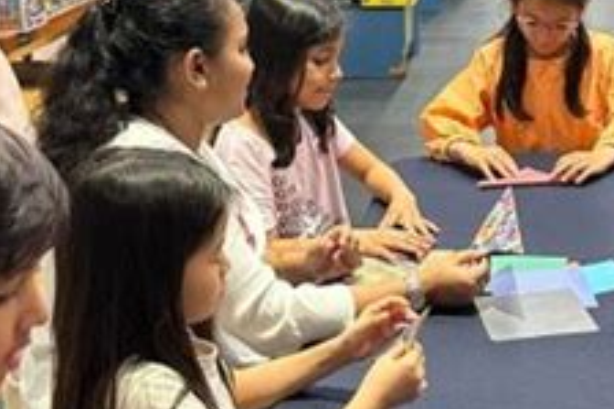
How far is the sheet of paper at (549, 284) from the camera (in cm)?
216.7
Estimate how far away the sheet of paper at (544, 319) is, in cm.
202.5
